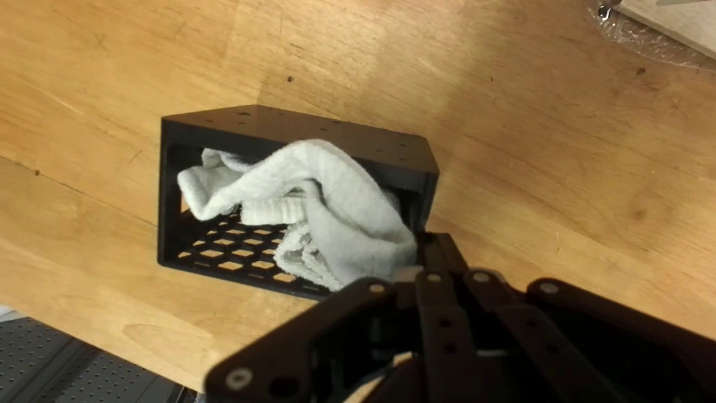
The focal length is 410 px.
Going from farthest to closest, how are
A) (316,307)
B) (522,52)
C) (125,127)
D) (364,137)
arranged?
(125,127), (522,52), (364,137), (316,307)

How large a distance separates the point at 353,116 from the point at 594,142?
17.9 cm

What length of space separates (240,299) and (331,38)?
235 millimetres

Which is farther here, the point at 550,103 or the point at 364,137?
the point at 550,103

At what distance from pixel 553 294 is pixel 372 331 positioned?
0.164ft

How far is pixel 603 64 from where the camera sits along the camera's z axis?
0.287 m

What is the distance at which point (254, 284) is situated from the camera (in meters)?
0.217

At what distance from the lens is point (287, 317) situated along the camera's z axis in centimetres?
37.0

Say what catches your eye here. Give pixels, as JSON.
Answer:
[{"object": "white towel", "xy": [349, 196]}]

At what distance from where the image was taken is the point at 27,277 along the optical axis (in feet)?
1.268

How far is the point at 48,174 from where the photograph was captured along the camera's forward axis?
1.164 ft

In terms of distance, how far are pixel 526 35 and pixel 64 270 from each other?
0.439m

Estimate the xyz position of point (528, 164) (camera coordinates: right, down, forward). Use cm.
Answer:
(12.8, -3.0, 31.2)

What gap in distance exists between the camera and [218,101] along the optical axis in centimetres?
32.2

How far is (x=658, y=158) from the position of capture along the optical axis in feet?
0.988

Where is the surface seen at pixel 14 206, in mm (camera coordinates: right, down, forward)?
(-308, 3, 367)

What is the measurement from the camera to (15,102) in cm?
33.9

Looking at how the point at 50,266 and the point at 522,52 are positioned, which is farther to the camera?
the point at 50,266
